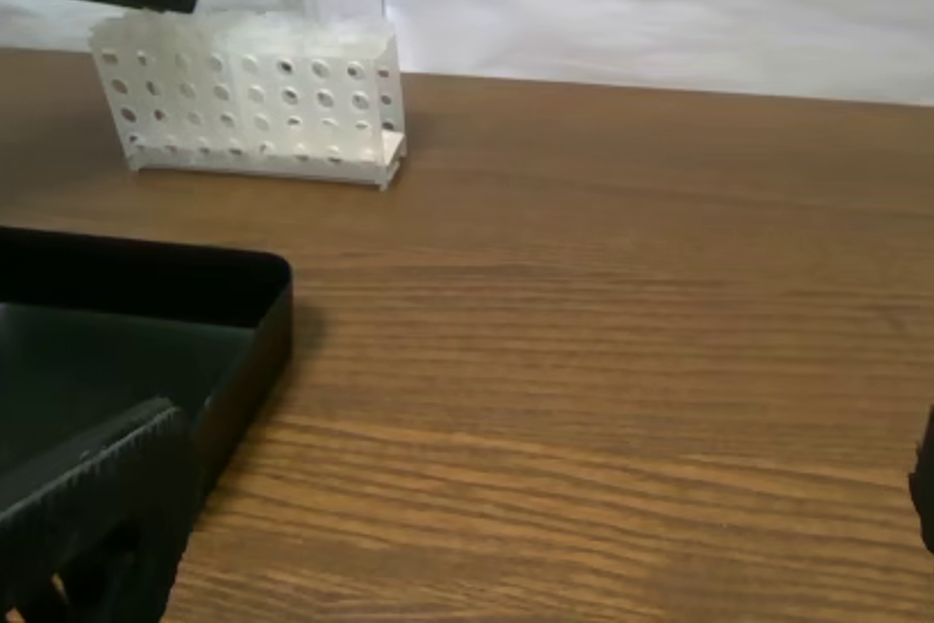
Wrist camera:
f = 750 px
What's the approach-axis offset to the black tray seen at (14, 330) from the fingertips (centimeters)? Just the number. 21.1
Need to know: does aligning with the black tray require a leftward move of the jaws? yes
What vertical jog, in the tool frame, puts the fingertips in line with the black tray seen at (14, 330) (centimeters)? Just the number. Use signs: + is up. -14.2
